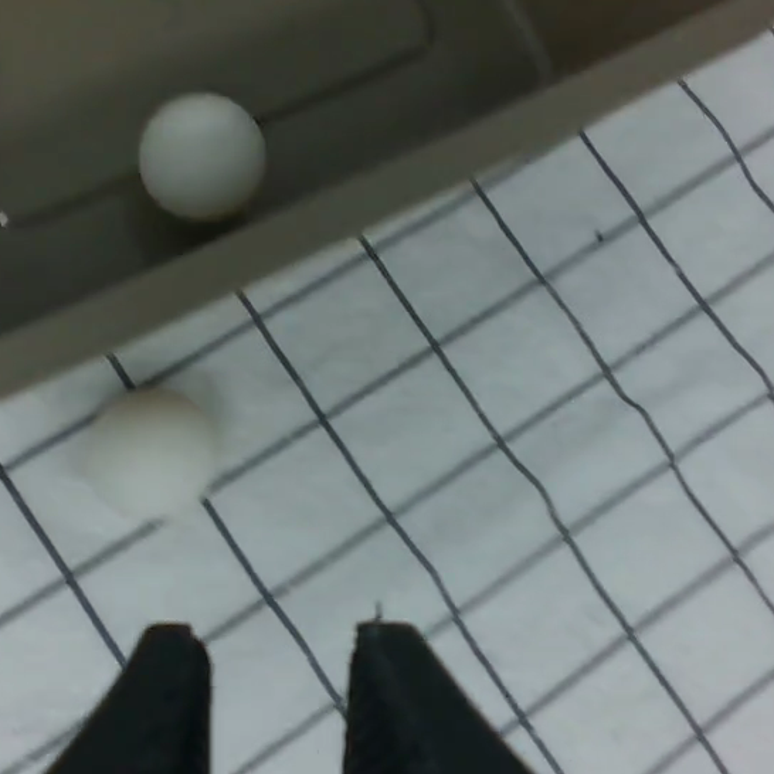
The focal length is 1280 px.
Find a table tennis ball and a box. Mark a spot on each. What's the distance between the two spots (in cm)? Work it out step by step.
Table tennis ball: at (203, 136), depth ≈ 39.0 cm
Box: at (430, 13), depth ≈ 45.7 cm
Gap across the image ≈ 9.7 cm
Depth gap = 45.7 - 39.0 = 6.7 cm
Straight-line distance = √(gap across the image² + depth gap²) = √(9.7² + 6.7²) = 11.8 cm
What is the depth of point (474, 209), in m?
0.441
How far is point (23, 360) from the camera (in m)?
0.302
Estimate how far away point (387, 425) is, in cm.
41.5
